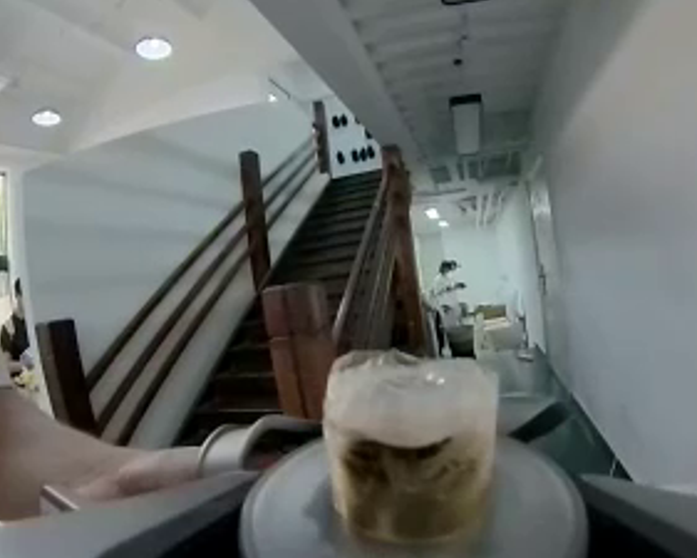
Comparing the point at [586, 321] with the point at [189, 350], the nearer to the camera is the point at [586, 321].
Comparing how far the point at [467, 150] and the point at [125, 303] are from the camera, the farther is the point at [467, 150].
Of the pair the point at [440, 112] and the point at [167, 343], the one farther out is the point at [440, 112].
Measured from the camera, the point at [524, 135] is 3.2 meters away.
